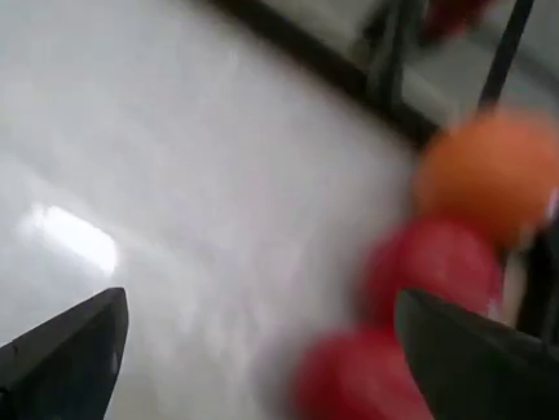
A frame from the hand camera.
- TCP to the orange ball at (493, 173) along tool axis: 12.8 cm.
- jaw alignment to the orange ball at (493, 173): Right 13.8 cm / up 0.8 cm.
